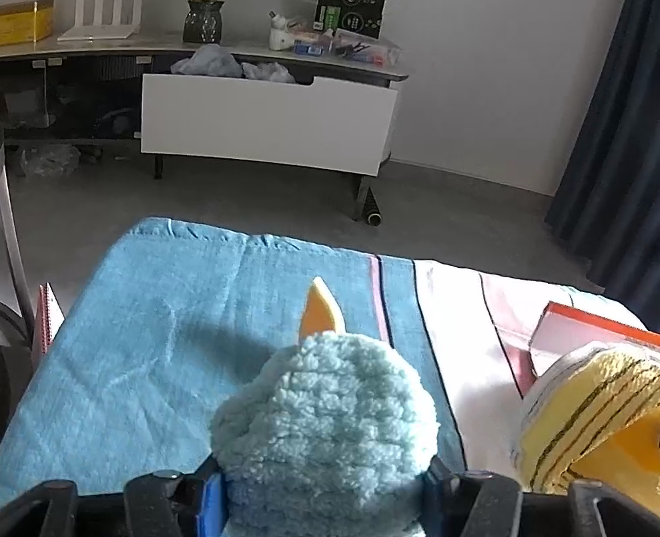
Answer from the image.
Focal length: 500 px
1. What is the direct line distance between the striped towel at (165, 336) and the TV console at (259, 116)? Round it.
Estimated: 0.88 m.
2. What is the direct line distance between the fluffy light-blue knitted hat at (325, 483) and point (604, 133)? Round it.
Estimated: 1.61 m.
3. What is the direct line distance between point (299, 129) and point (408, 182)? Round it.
Estimated: 0.62 m.
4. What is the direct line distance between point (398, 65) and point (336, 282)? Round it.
Estimated: 1.05 m.
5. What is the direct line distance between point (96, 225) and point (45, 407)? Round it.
Estimated: 1.03 m.
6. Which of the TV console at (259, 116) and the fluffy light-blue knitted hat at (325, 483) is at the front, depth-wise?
It looks like the fluffy light-blue knitted hat is nearer.
